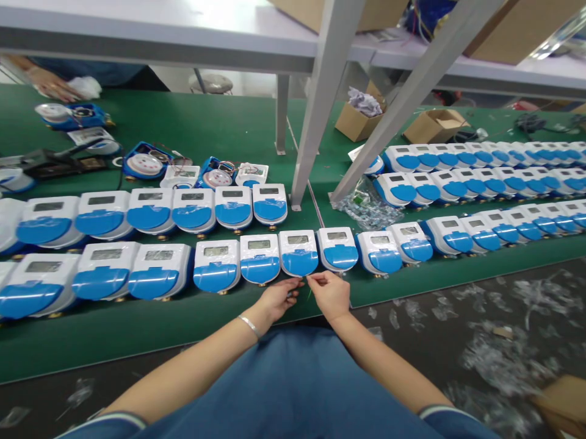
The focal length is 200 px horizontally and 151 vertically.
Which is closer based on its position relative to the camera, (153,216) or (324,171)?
(153,216)

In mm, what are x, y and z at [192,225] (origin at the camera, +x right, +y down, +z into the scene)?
(-243, 19, 502)

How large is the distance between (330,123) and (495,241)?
86.1cm

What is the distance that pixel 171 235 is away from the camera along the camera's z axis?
56.9 centimetres

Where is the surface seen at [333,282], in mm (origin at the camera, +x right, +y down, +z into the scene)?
(82, 169, 385)

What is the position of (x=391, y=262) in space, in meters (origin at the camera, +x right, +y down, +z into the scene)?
(0.249, 0.144, 0.475)

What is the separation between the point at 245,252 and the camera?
0.457m

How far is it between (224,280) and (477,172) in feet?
3.160

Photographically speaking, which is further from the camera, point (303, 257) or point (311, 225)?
point (311, 225)

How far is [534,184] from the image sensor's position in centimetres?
69.3

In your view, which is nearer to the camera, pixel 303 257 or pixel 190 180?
pixel 303 257

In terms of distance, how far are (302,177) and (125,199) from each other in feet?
1.642

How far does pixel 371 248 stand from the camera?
0.481 metres

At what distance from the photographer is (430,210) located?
2.365 feet

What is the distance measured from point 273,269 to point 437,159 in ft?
2.576

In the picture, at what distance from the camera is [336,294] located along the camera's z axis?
0.371 meters

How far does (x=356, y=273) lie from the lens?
0.579 meters

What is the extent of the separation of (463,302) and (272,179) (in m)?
1.643

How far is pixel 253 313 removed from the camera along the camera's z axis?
34.9 centimetres

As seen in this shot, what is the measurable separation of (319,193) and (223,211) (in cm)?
33.3

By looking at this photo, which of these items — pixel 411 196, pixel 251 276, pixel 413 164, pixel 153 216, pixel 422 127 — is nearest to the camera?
pixel 251 276

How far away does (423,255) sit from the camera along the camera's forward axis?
49.4 cm

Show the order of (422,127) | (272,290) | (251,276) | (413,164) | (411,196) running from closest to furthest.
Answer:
1. (272,290)
2. (251,276)
3. (411,196)
4. (413,164)
5. (422,127)
